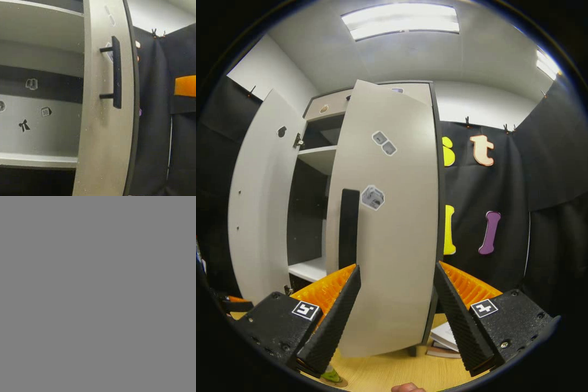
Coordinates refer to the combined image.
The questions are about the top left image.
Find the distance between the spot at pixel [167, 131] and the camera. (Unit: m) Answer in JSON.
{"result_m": 1.50}

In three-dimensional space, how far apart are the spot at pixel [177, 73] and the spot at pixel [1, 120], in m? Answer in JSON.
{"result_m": 1.39}

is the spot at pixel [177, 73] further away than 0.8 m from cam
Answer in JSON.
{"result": true}

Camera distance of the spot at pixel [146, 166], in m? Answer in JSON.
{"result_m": 1.39}

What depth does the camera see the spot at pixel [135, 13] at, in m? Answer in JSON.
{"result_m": 1.90}

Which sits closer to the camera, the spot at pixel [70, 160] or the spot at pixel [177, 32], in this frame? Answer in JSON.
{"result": "spot at pixel [70, 160]"}

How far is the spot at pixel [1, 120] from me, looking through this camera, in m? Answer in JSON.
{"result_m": 0.60}

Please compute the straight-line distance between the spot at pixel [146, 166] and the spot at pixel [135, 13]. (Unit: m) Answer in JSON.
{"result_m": 1.63}

